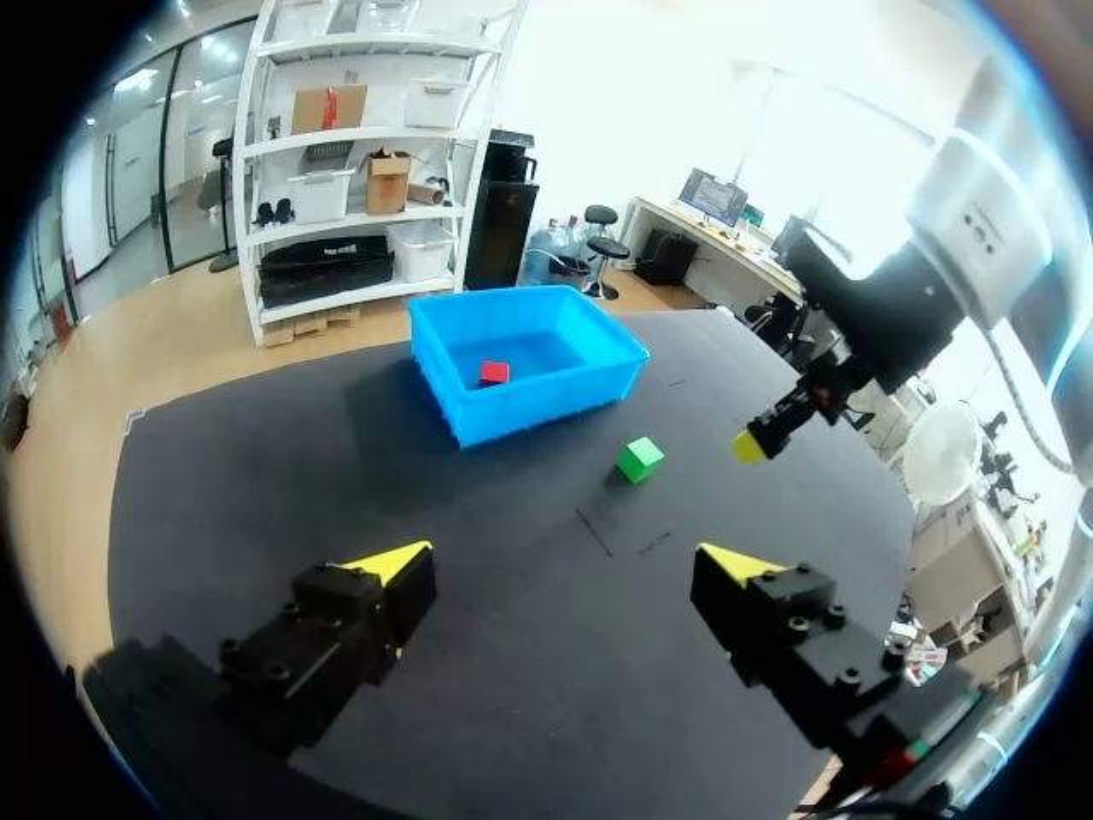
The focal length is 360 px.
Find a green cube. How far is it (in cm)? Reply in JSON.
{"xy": [639, 460], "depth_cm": 33.6}
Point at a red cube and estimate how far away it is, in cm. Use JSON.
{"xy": [496, 371], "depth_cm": 36.1}
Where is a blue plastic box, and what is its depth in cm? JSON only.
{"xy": [593, 371], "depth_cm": 35.1}
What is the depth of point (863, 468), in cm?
50.6
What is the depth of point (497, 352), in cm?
43.4
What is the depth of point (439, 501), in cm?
28.2
